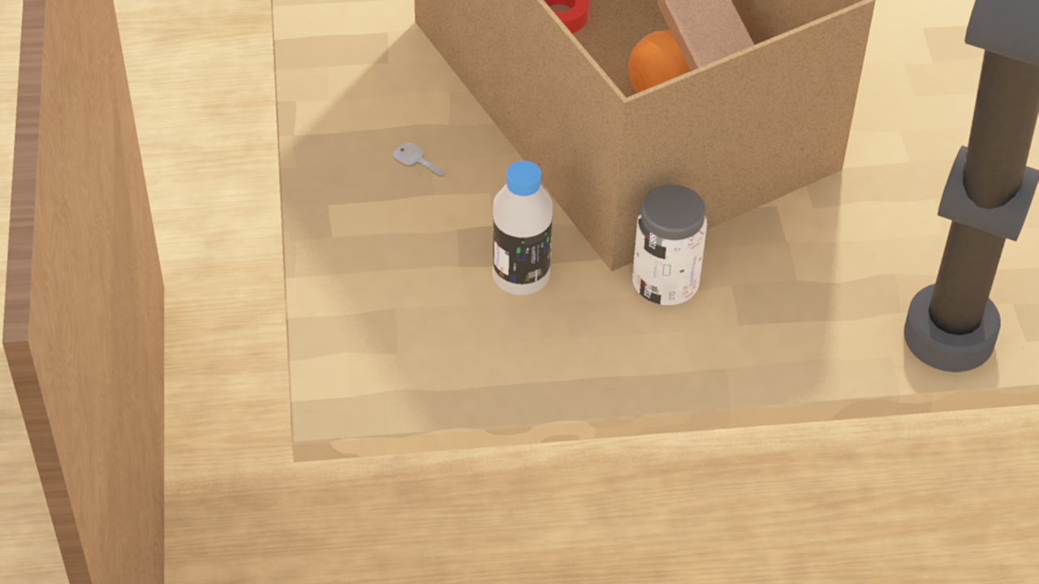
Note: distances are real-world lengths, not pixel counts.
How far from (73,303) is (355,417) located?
0.31 metres

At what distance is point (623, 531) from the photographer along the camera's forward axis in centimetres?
267.5

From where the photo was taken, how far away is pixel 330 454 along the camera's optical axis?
1.84 m

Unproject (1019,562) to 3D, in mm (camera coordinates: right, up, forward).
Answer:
(626, -339, 2656)

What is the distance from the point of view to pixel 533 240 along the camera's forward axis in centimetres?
187.1

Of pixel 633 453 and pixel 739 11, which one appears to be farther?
pixel 633 453

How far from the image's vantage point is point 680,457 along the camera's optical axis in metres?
2.75

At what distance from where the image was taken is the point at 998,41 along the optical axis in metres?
1.47

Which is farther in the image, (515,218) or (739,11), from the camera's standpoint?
(739,11)

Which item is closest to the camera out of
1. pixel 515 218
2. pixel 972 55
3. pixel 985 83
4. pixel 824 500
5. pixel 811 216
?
pixel 985 83

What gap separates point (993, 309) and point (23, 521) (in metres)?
1.34

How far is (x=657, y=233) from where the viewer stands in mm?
1848

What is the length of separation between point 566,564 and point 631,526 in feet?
0.33

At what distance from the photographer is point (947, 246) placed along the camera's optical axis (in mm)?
1801

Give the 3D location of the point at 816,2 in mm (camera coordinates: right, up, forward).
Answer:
(273, 266, 1944)

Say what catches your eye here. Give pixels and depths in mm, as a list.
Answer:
- jar (670, 245): 1853 mm

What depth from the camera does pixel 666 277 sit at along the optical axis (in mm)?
1885

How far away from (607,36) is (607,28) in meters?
0.01
